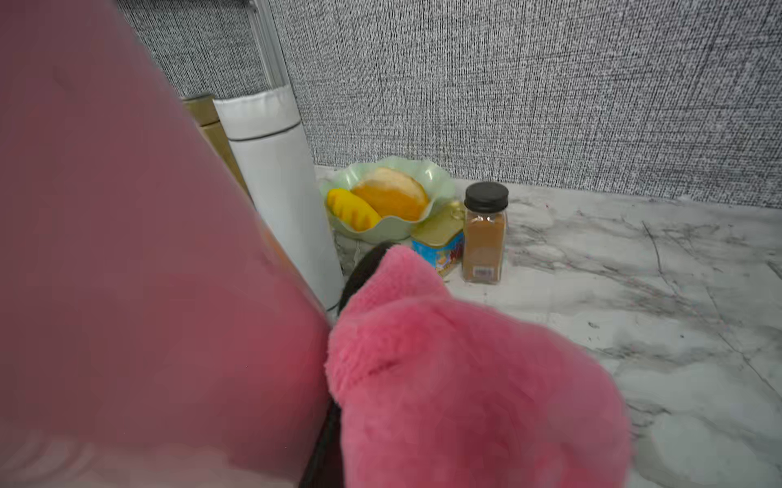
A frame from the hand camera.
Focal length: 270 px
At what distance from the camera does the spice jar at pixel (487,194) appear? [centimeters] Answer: The spice jar at pixel (487,194) sits about 28.1 centimeters away.
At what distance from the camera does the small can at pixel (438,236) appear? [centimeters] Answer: The small can at pixel (438,236) sits about 33.4 centimeters away.
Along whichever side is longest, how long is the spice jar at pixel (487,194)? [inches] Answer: My estimate is 4.4 inches.
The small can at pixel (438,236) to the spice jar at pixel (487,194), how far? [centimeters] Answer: That's roughly 7.7 centimeters.
